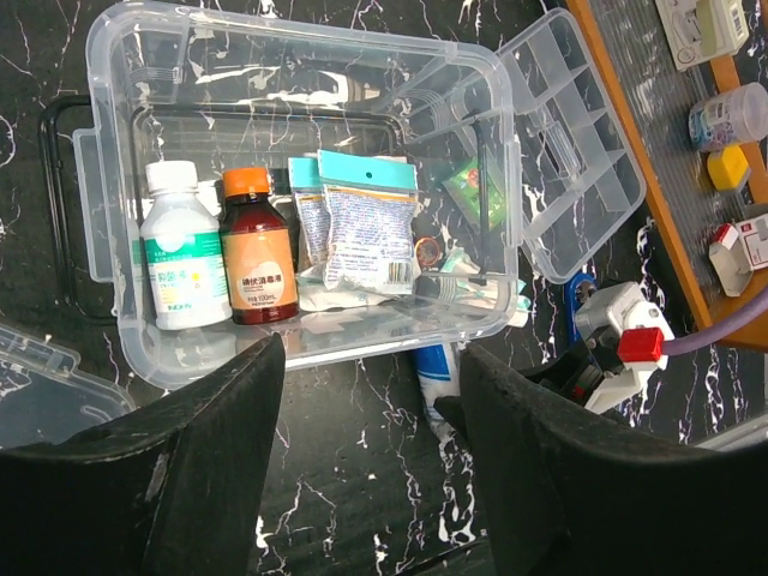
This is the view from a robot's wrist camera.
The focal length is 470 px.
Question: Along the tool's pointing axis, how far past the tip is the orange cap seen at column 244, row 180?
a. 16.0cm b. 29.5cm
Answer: a

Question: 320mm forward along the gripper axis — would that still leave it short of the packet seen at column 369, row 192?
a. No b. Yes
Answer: a

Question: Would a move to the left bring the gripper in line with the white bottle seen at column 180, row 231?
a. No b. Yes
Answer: b

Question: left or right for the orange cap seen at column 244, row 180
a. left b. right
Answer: a

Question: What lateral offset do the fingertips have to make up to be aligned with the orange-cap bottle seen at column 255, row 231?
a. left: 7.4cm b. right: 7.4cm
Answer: a

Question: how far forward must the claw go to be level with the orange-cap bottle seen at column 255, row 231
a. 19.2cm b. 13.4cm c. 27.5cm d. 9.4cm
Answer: b

